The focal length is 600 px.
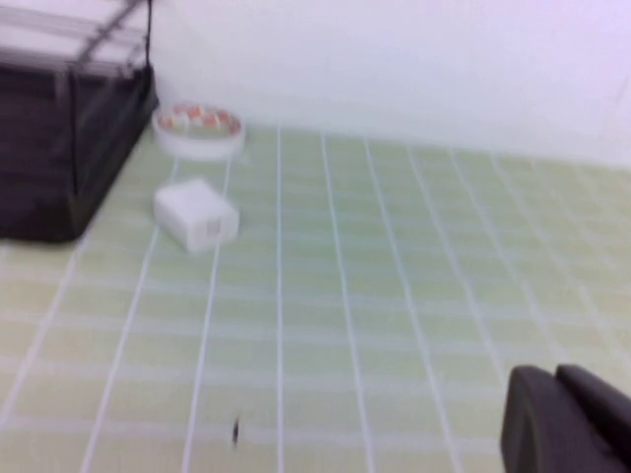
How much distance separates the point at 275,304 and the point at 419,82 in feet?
1.19

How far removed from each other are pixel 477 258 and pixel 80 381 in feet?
1.07

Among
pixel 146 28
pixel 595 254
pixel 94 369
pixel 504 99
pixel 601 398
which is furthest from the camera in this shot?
pixel 504 99

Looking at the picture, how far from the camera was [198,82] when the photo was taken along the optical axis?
2.167 ft

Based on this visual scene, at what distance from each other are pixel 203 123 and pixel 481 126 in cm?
31.9

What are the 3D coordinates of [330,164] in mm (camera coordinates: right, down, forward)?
(18, -88, 616)

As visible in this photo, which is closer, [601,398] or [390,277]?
[601,398]

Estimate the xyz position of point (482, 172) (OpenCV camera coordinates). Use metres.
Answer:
(0.185, -0.084, 0.656)

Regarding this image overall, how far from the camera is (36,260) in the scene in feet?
1.37

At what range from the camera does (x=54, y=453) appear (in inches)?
11.78

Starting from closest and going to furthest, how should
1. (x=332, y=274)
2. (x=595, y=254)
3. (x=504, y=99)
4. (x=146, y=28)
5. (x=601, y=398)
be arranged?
(x=601, y=398)
(x=332, y=274)
(x=595, y=254)
(x=146, y=28)
(x=504, y=99)

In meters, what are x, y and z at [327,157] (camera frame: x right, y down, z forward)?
(0.015, -0.097, 0.628)

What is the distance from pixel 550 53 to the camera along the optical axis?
65.1 centimetres

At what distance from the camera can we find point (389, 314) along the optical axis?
0.43 metres

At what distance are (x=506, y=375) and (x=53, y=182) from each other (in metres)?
0.35

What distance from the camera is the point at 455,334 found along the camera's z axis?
0.42m

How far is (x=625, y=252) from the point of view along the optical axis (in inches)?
21.90

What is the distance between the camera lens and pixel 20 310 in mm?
376

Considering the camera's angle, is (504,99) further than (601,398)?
Yes

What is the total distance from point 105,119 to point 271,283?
0.23 meters

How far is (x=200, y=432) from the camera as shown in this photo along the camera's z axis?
0.32 meters

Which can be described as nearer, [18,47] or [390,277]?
[390,277]

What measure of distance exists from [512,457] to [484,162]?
23.76 inches
